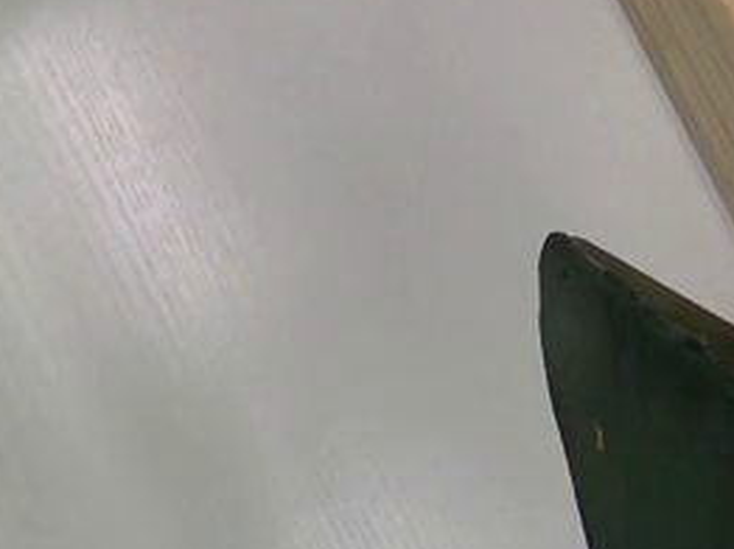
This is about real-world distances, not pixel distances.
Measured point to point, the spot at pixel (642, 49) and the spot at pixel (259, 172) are 0.143 m apart.
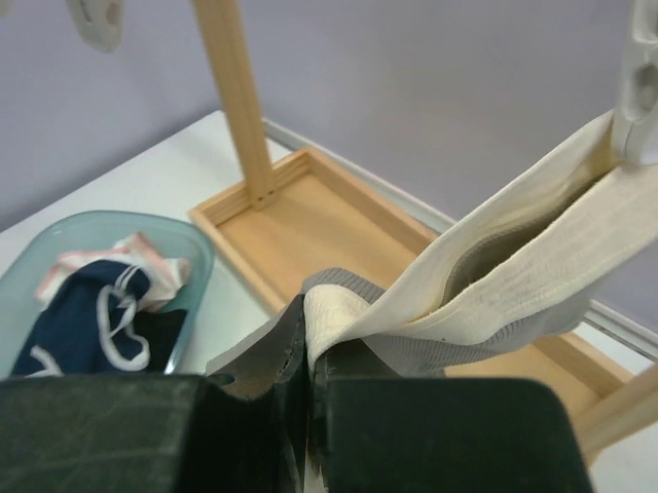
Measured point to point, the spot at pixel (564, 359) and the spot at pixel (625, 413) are 0.220 m apart.
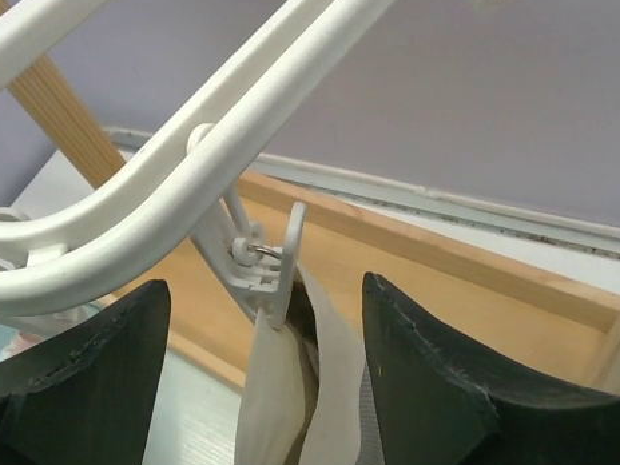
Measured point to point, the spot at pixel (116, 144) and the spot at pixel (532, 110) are 0.651 m apart.
